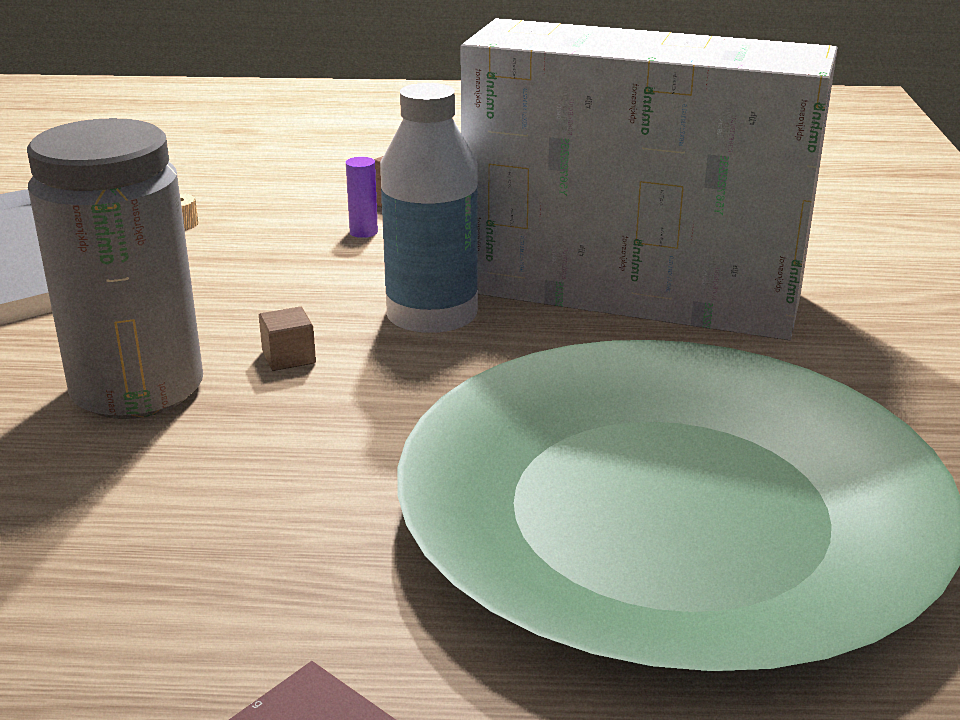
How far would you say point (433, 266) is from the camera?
2.209ft

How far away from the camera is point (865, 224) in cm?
83.4

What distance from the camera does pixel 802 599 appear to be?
48.2 centimetres

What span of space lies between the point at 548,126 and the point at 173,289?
228 mm

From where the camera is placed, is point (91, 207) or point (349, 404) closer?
point (91, 207)

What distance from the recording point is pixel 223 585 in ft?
1.638

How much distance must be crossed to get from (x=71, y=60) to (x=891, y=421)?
328.0cm

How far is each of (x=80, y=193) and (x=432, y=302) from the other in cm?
21.1

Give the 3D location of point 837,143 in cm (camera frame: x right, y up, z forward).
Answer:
(29.4, 17.8, 98.1)

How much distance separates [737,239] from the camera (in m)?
0.666

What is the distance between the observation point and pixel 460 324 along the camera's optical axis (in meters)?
0.699

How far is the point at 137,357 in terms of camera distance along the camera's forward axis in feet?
1.937

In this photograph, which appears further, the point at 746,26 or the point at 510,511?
the point at 746,26

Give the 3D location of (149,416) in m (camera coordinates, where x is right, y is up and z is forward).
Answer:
(-0.170, -0.029, 0.614)

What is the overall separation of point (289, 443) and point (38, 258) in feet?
0.940

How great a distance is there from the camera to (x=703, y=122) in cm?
64.1

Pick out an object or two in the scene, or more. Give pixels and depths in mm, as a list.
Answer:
- bottle (429, 215): 658 mm
- box (645, 170): 664 mm
